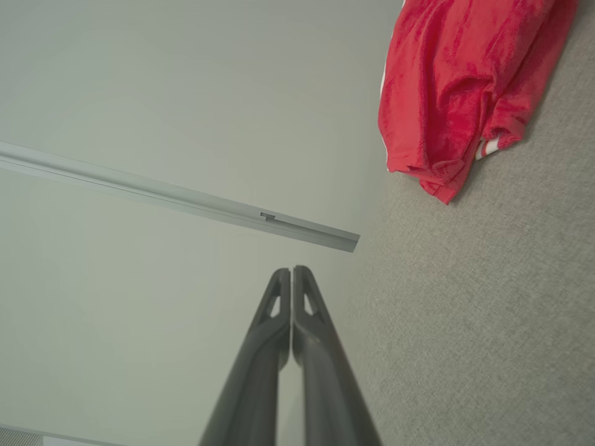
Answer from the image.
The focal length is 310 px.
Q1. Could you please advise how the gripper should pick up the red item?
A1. Pinch a raised fold of the soft fabric gently and lift it slowly.

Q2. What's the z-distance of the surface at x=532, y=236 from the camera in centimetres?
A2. The range from the camera to the surface at x=532, y=236 is 17.4 centimeters.

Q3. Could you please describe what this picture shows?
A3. A gripper's two grey fingers point toward a grey textured surface where a crumpled red cloth item with some white trim lies, beside pale panels with a metallic strip between them.

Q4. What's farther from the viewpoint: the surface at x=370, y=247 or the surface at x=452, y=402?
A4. In terms of distance to the camera, between the surface at x=370, y=247 and the surface at x=452, y=402 the larger belongs to the surface at x=370, y=247.

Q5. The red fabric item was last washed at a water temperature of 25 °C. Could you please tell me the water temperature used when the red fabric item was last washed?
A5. 25 °C

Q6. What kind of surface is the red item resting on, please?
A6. It is resting on a grey, carpet-like surface.

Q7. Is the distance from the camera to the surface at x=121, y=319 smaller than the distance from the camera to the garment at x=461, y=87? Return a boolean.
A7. false

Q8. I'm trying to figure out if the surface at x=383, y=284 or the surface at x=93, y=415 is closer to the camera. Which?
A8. Depth-wise, of the surface at x=383, y=284 and the surface at x=93, y=415, the nearer is the surface at x=383, y=284.

